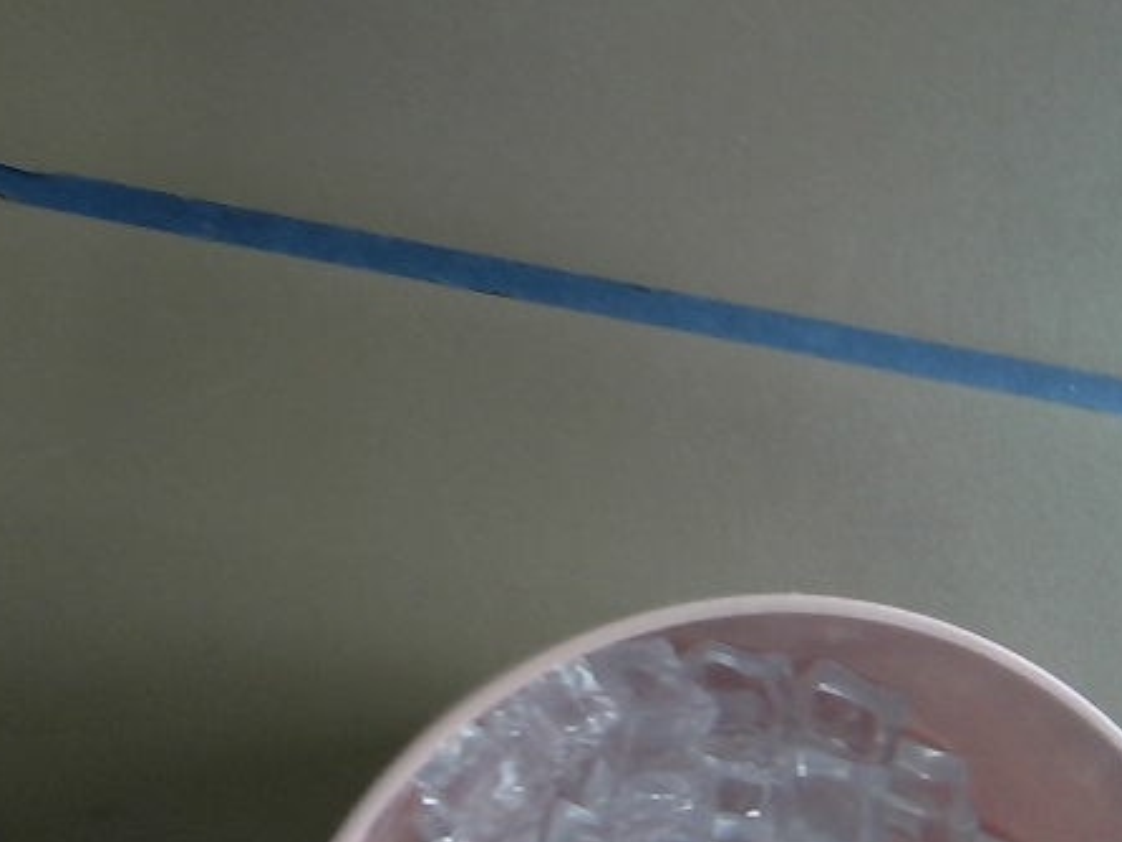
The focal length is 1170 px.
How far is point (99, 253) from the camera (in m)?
0.304
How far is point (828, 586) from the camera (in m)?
0.320
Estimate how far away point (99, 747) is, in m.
0.303
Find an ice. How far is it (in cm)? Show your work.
Position in the image: (848, 714)
Edge pixels: (794, 688), (894, 738)
Size in the image = sqrt((894 - 794)^2 + (738 - 688)^2) = 112 px
Real size ≈ 2.5 cm
Distance = focal length * real size / size in the image = 1170 * 2.5 / 112 = 26.1 cm
